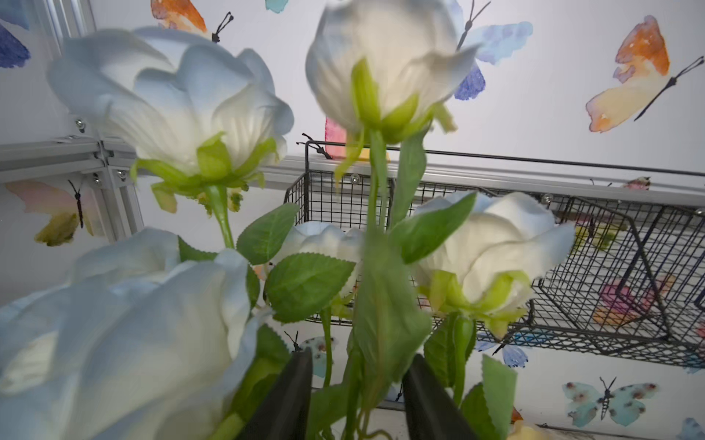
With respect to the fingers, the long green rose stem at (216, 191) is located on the left.
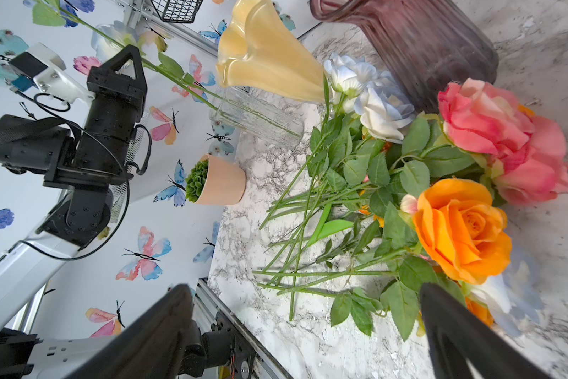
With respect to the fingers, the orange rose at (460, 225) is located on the right.
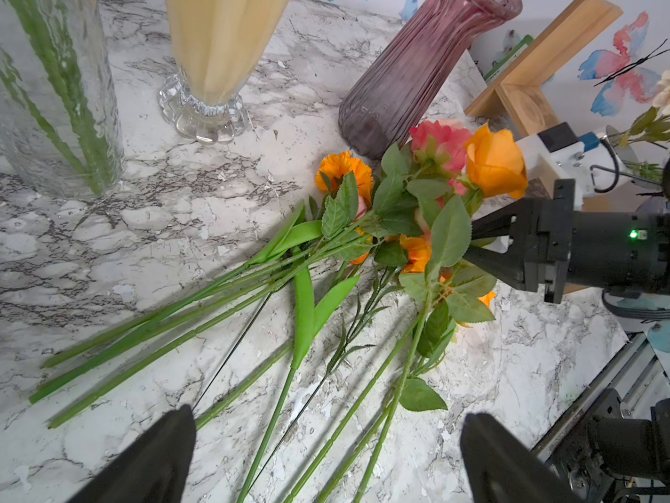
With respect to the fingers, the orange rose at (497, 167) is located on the right.
